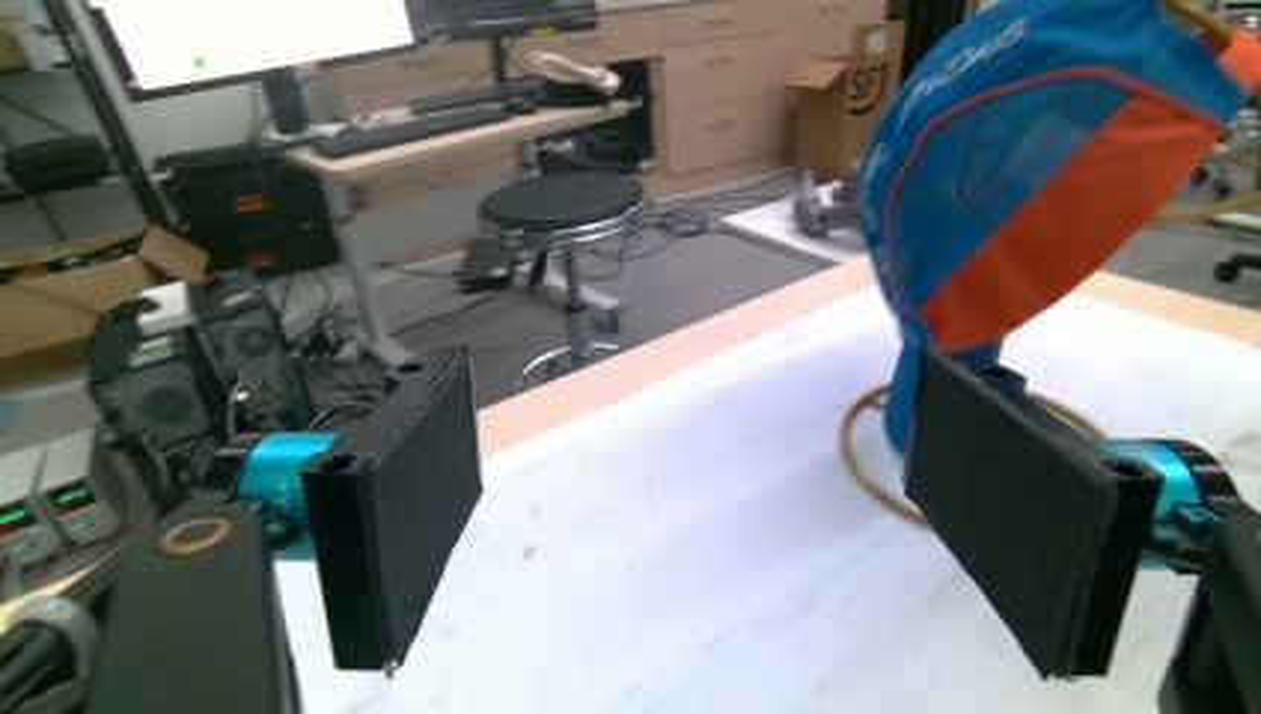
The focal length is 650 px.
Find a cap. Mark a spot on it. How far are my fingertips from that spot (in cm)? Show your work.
Where the fingertips would meet: pixel (685, 399), depth ≈ 11.4 cm
Cap: pixel (1042, 191), depth ≈ 24.3 cm
Forward = object depth - fingertip depth = 24.3 - 11.4 = 12.9 cm
Right of the fingertips ≈ 14.6 cm
Down from the fingertips ≈ -7.0 cm
Straight-line distance = sqrt(forward^2 + right^2 + down^2) = sqrt(12.9^2 + 14.6^2 + (-7.0)^2) = 20.7 cm
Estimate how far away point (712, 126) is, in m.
2.930
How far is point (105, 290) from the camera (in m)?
1.914
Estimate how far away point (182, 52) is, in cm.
127.9
